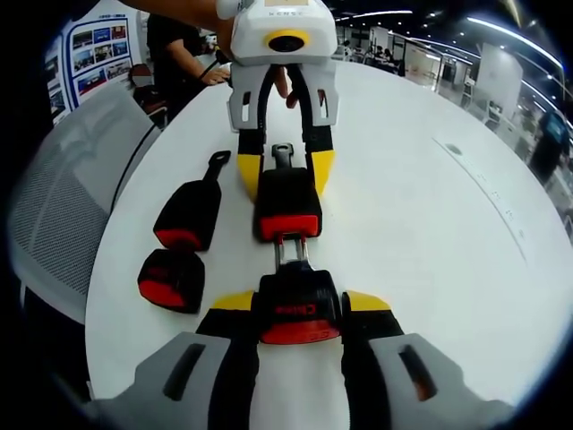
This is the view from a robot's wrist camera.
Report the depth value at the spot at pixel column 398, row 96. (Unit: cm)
approximately 48.7 cm
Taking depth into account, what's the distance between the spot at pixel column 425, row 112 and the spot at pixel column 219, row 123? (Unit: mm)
approximately 560 mm
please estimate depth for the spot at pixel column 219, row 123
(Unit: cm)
approximately 33.9 cm
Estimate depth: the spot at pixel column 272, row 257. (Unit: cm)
approximately 14.6 cm
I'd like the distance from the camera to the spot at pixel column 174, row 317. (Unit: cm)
approximately 11.0 cm
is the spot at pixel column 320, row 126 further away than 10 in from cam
no
